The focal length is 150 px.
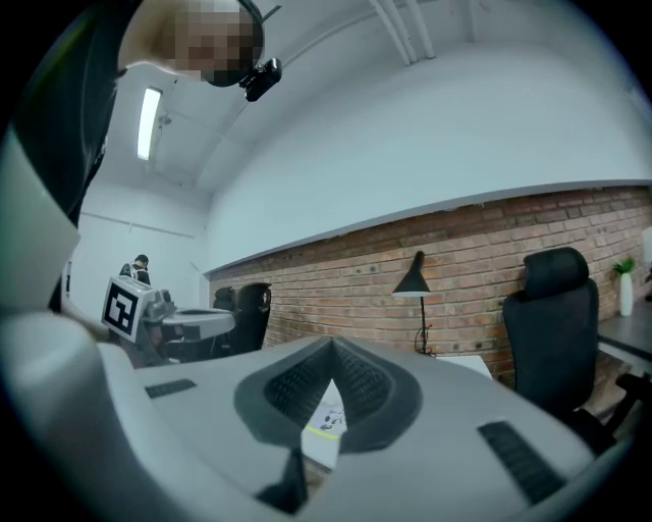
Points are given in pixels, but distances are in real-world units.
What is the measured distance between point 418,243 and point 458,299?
1.081ft

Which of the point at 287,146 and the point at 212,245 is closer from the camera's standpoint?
the point at 287,146

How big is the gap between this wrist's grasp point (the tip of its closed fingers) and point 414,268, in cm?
57.9

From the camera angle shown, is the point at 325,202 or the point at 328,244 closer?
the point at 325,202

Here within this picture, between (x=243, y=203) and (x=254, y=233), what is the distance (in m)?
0.598

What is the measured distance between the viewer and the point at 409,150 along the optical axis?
2.098 ft

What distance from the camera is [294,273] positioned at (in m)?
1.161

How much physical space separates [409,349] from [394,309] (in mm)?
215

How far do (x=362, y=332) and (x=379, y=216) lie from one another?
62.5cm

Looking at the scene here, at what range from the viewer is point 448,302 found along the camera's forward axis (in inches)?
23.27

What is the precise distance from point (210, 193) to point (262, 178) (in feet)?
8.732

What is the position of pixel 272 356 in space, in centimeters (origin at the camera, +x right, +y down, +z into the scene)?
(-2.6, 4.4, 6.1)

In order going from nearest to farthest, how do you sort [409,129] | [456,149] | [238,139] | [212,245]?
[456,149] < [409,129] < [238,139] < [212,245]

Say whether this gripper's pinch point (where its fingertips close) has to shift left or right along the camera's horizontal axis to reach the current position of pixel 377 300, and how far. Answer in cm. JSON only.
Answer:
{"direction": "right", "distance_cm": 26.0}

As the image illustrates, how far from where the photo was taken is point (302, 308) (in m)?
1.071

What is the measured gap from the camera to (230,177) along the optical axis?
226.2 centimetres

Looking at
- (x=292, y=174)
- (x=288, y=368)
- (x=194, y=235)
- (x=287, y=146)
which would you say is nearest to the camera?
(x=288, y=368)

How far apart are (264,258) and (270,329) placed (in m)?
0.672

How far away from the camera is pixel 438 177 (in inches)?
21.79

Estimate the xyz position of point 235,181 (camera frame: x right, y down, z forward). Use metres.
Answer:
(-1.449, -1.206, 2.012)

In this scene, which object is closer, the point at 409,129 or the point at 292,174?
the point at 409,129

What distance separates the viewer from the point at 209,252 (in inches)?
90.44

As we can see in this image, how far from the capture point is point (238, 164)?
6.983 ft

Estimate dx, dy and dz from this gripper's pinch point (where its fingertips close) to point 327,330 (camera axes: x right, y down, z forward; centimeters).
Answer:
(-0.7, 39.7, 82.1)

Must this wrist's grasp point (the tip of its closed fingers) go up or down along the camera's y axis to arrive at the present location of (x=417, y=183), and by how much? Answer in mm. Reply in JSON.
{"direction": "up", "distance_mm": 407}

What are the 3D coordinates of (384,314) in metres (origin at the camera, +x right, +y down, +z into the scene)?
(0.285, 0.283, 0.753)

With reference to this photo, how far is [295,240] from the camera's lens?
0.999m
